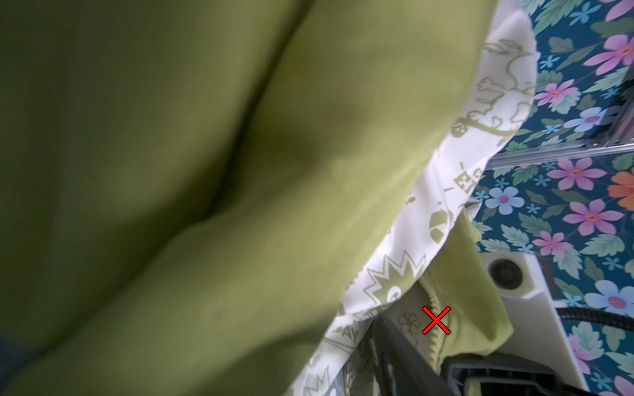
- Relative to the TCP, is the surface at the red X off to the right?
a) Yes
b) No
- a
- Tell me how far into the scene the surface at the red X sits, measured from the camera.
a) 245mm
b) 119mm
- b
